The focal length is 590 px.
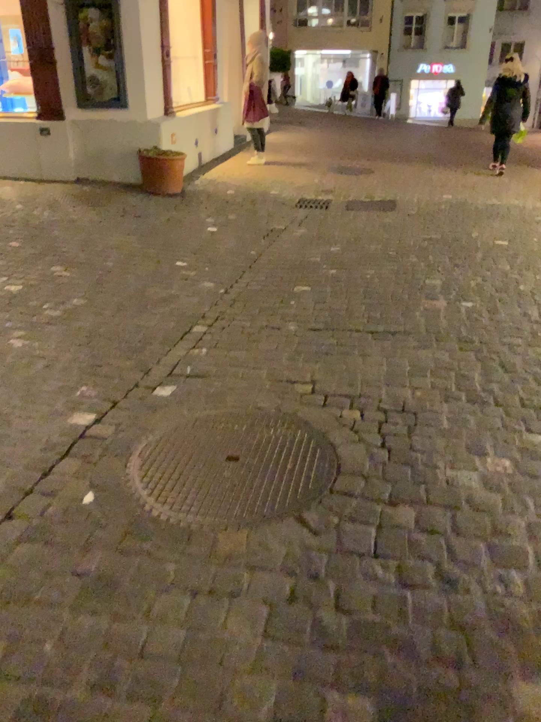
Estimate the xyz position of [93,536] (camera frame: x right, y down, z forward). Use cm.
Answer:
(-52, 54, 175)

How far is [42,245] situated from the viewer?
4508 mm

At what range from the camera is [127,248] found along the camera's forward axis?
457cm

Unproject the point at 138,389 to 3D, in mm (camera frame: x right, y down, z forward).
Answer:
(-573, 157, 2594)

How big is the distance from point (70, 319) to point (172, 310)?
56cm

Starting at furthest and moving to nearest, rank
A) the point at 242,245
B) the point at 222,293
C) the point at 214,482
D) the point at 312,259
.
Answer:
the point at 242,245 > the point at 312,259 > the point at 222,293 > the point at 214,482

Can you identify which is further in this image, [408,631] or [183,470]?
[183,470]

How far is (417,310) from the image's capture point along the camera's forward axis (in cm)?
344

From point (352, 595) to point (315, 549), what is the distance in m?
0.18

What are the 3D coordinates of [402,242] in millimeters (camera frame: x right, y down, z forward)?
(1088, -900, 4840)

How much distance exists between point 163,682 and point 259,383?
1449mm

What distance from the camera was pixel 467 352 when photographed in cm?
292

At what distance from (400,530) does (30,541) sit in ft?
3.57

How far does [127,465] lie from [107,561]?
1.50ft

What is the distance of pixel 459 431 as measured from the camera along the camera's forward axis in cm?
226

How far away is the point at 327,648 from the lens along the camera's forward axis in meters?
1.40

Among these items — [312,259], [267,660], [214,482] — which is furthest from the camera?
[312,259]

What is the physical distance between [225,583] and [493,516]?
33.1 inches

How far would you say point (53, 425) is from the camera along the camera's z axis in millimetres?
2318

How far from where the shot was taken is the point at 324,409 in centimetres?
242

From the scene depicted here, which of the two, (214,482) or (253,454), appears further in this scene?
(253,454)

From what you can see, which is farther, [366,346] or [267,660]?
[366,346]

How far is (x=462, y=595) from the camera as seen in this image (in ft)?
5.06
